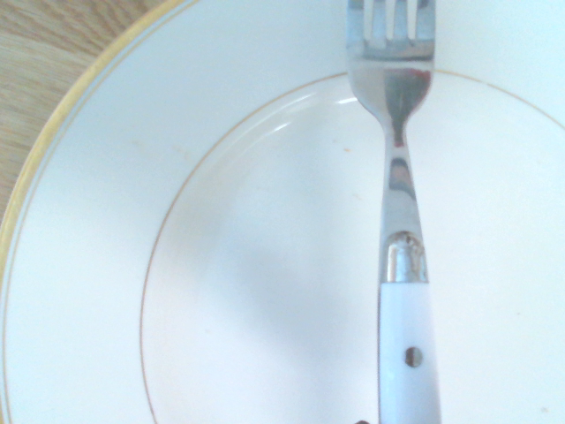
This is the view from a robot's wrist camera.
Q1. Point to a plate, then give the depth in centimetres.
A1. 106,264, 17 centimeters

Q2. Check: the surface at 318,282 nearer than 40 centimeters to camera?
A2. yes

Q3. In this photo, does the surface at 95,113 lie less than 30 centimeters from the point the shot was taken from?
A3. yes

